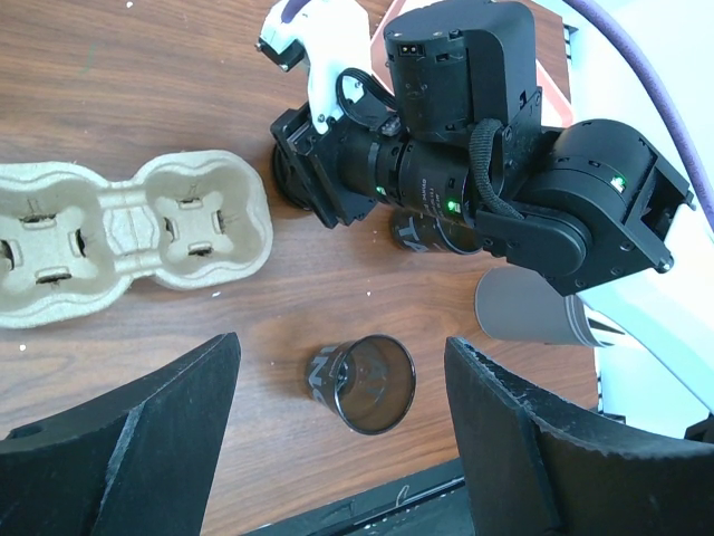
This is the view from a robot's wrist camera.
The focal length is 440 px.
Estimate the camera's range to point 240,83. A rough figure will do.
Approximately 44 centimeters.
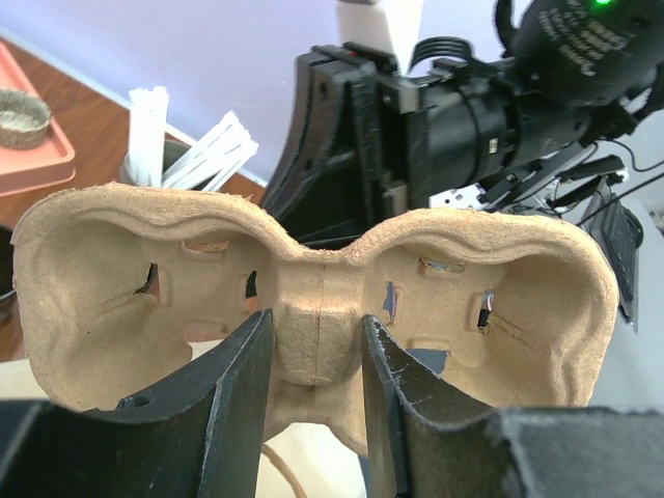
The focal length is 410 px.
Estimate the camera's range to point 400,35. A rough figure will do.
Approximately 17 centimeters.
